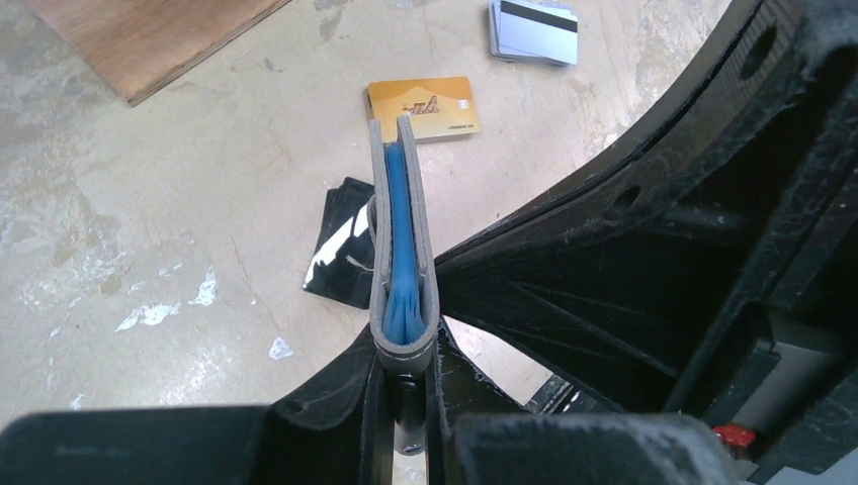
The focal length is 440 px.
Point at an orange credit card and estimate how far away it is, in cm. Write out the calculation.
Location: (436, 98)
Edges: (372, 113), (475, 106)
Size in the image = √((475 − 372)² + (113 − 106)²) = 103 px
Actual size ≈ 9.5 cm
Depth = focal length × actual size / size in the image = 440 × 9.5 / 103 = 40.6 cm
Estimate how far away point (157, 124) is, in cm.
33.0
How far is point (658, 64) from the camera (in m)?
0.490
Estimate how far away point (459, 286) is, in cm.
13.3
